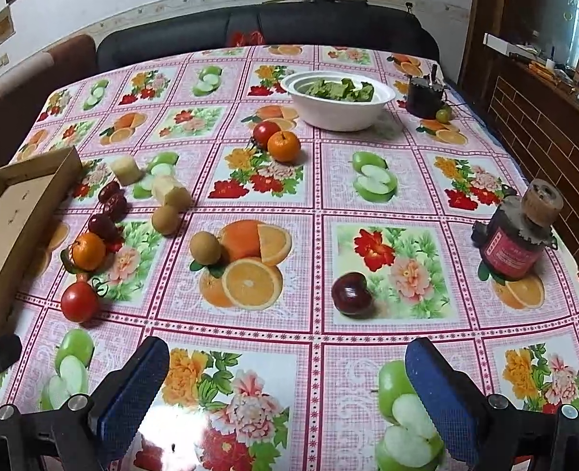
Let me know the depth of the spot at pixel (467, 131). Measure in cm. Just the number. 38
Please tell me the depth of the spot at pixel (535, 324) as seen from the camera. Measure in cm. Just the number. 18
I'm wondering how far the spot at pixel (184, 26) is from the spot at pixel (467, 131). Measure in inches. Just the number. 58
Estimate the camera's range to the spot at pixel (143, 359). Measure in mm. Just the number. 86
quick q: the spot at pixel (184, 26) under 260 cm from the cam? yes
